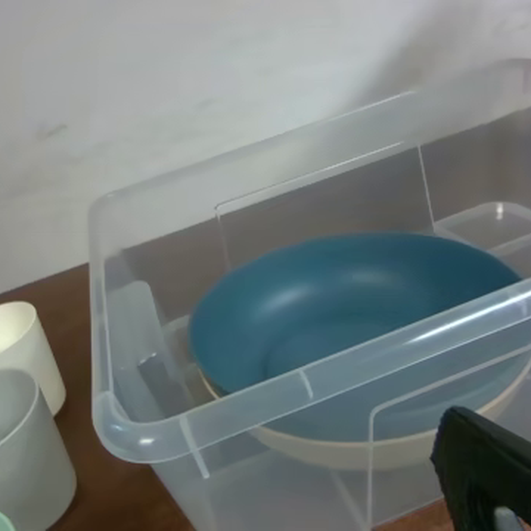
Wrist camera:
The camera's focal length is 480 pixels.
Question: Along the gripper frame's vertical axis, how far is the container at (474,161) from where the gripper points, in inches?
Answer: Go 1.4 in down.

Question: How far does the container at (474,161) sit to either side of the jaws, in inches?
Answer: From here, 9.5 in right.

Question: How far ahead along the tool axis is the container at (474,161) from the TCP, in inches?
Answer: Around 14.6 in forward.

